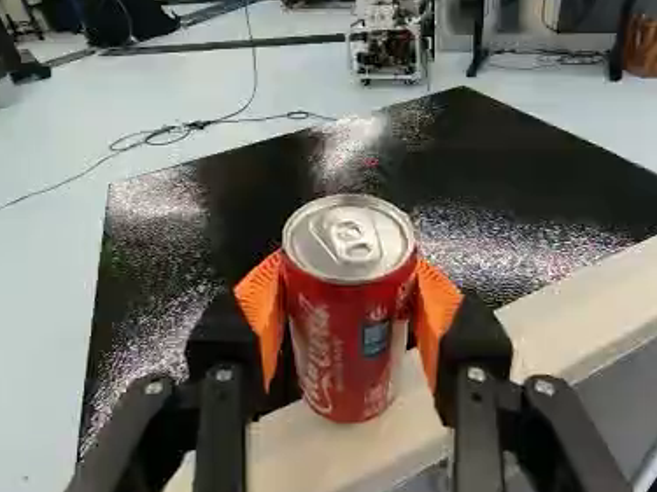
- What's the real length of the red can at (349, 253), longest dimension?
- It comes to about 10.6 cm.
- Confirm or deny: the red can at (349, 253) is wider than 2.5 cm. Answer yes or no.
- Yes.
